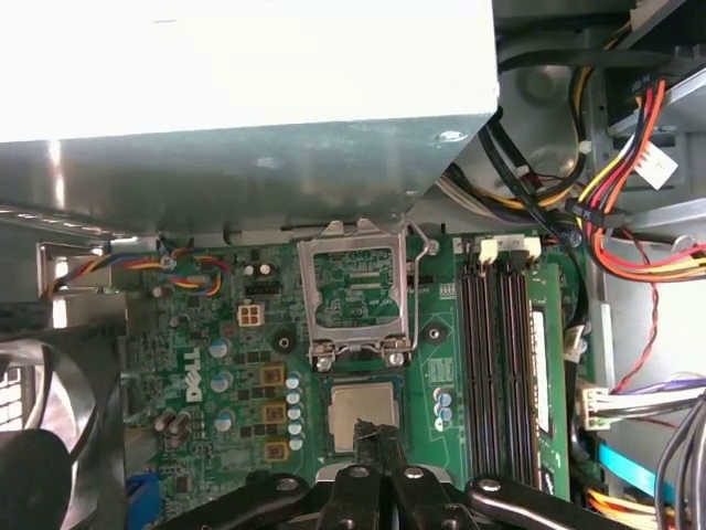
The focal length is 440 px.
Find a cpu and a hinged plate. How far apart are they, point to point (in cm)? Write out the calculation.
Cpu: at (363, 405), depth: about 21.3 cm
Hinged plate: at (308, 293), depth: about 20.4 cm
Gap across the image: about 6.1 cm
Depth gap = 21.3 - 20.4 = 0.9 cm
Total distance = sqrt(gap across the image^2 + depth gap^2) = sqrt(6.1^2 + 0.9^2) = 6.2 cm
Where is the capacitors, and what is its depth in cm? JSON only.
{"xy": [292, 396], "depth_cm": 21.1}
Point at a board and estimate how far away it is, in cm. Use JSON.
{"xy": [175, 331], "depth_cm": 22.0}
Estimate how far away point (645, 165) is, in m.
0.19
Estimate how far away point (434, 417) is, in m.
0.22
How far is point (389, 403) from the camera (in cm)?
21.4
